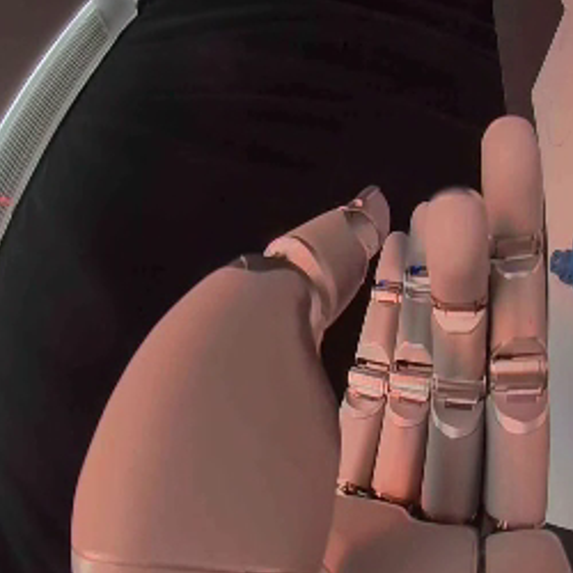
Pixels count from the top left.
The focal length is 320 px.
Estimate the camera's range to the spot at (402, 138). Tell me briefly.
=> Somewhere near 76.5 cm.
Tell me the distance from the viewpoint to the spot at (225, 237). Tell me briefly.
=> 75.8 cm.
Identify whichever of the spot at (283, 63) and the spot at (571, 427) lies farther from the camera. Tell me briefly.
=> Looks like the spot at (283, 63).
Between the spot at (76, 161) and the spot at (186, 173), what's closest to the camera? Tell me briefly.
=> The spot at (186, 173), it seems.
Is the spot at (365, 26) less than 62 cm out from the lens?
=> No
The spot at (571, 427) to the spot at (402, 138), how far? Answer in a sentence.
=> They're about 74.2 cm apart.
